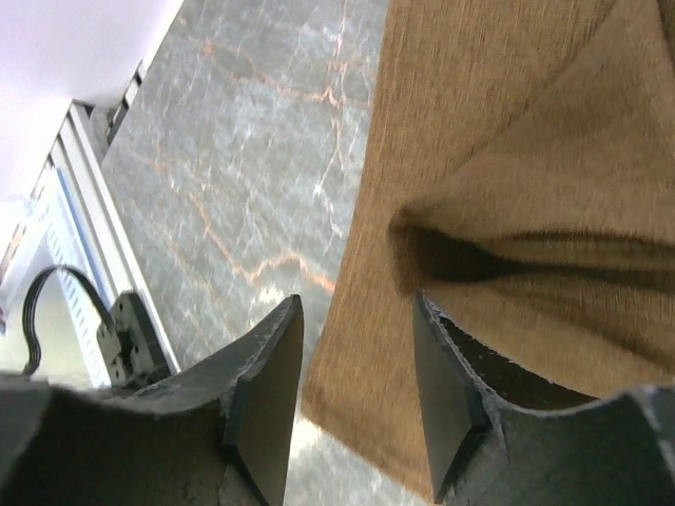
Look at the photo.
As the crow flies, the surface at (x=520, y=406) to the surface at (x=284, y=403) is 6.6 cm.
From the viewpoint of this photo, the surface at (x=464, y=309) is 16.3 cm away.
Along the camera's viewing axis, the surface at (x=284, y=403) is 11.4 cm out.
The surface at (x=575, y=362) has a depth from the camera of 15.2 cm.
The distance between the lens and the surface at (x=42, y=146) is 49.3 cm.
The range from the camera to the surface at (x=297, y=64) is 26.9 cm.
Of the surface at (x=520, y=406) and the surface at (x=320, y=241), the one nearer the lens is the surface at (x=520, y=406).
In the real scene, the surface at (x=464, y=309) and the surface at (x=42, y=146) are separated by 50.2 cm, point to point.
